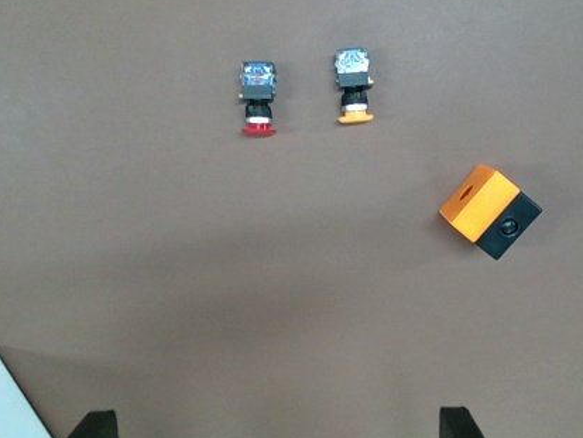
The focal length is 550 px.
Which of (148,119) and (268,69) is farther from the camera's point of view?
(148,119)

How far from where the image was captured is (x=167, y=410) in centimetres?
71.4

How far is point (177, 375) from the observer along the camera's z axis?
70.3 centimetres

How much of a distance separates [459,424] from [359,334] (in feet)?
1.776

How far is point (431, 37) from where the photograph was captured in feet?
1.946

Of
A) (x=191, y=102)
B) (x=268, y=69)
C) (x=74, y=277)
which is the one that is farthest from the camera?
(x=74, y=277)

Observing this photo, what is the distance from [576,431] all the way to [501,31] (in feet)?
1.636

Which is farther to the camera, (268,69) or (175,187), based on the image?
(175,187)

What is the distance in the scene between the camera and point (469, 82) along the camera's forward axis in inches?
23.58

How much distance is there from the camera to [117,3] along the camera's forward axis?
61.7 centimetres

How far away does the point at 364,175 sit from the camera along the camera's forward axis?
630 millimetres

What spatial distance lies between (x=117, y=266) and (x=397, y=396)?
0.384m

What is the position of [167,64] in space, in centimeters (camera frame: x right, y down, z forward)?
(-14.1, -17.5, 62.5)

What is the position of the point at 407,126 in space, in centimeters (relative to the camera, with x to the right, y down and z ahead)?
(13.1, -10.5, 61.5)

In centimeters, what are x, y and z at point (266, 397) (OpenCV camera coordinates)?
(-3.2, 22.8, 69.8)

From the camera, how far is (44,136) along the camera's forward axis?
656 mm

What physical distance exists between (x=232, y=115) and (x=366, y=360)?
34.0 cm

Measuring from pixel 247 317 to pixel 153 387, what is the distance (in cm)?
16.0

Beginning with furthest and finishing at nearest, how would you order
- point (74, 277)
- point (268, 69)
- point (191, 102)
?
point (74, 277) → point (191, 102) → point (268, 69)

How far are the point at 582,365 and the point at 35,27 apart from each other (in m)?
0.761

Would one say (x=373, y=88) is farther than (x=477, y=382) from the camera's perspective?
No

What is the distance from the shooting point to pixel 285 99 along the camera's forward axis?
0.621 meters

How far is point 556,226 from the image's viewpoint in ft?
2.039
